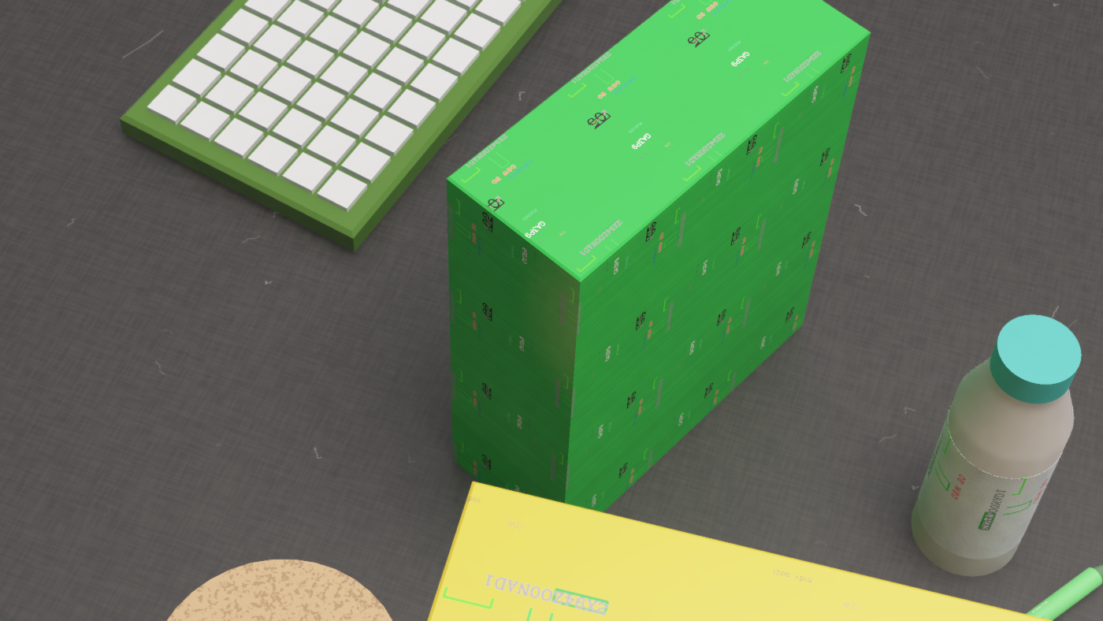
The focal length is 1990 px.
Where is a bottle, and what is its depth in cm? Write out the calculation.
Pixel: (998, 448)
Endpoints: (944, 424), (1055, 466)
Size in pixels = √((1055 - 944)² + (466 - 424)²) = 119 px
Real size ≈ 4.3 cm
Depth = focal length · real size / size in pixels = 1990 · 4.3 / 119 = 71.9 cm
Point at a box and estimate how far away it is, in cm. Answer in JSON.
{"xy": [643, 242], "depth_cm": 67.8}
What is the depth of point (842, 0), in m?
0.994
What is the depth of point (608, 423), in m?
0.762
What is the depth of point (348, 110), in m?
0.921
